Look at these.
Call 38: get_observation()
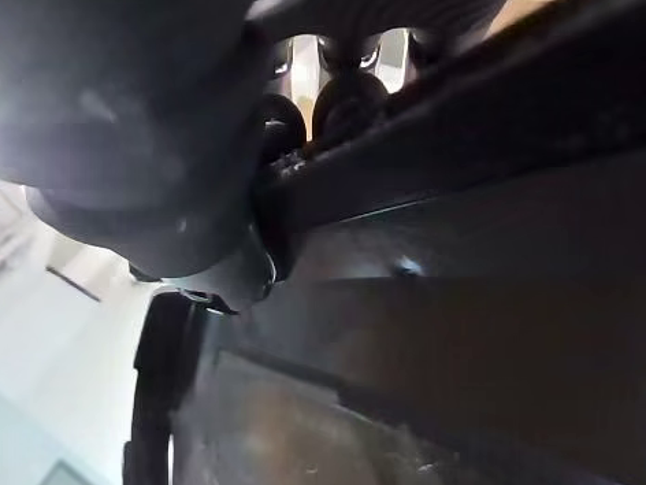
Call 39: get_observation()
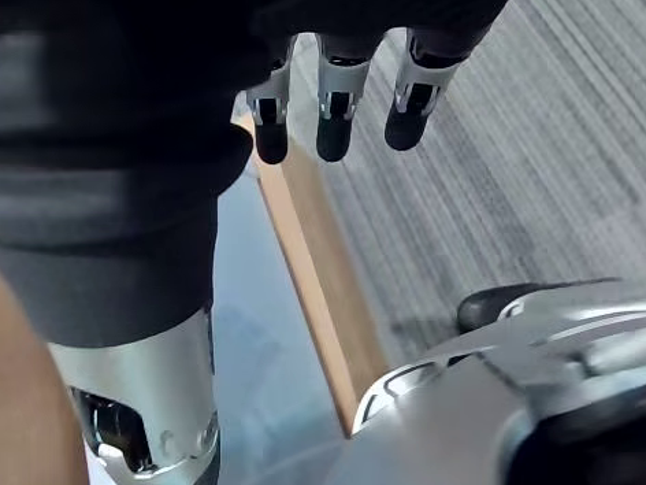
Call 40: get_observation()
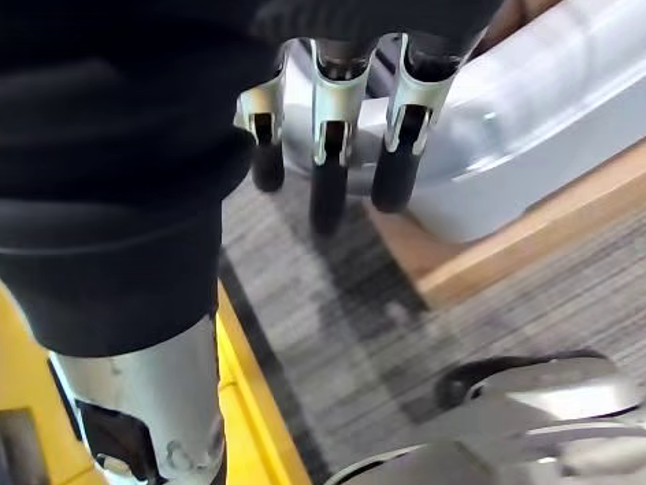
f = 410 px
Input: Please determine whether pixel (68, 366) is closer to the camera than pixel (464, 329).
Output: yep
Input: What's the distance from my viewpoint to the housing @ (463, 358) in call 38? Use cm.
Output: 8.7
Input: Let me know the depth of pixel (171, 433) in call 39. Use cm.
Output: 8.7
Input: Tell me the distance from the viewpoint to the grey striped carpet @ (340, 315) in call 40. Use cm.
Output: 64.1
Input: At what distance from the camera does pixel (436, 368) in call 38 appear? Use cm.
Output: 9.1
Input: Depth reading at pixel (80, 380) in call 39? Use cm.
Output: 7.9
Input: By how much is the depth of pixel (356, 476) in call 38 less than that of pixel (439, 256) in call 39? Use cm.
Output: 48.2
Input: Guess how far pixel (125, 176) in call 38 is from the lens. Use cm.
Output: 6.3
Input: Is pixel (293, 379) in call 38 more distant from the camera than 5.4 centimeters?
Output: yep
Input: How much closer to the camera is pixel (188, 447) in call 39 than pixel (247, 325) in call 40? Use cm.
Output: 59.3
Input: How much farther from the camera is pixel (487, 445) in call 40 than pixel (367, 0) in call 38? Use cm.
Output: 9.6
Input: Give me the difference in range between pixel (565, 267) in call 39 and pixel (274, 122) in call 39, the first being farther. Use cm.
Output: 39.4
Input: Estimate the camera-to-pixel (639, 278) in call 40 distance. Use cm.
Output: 53.7
